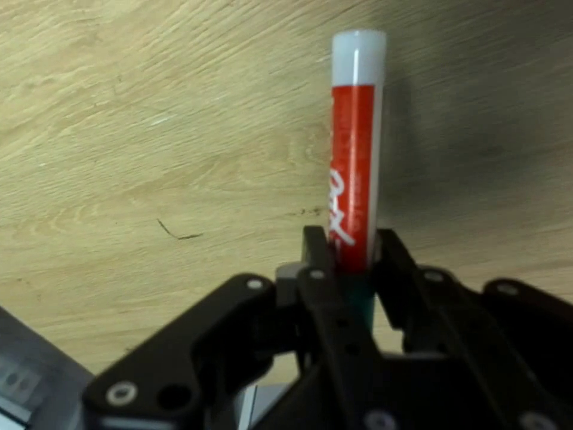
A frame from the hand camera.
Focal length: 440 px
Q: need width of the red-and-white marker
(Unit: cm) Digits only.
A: 1.5
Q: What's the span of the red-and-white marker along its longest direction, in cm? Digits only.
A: 8.0
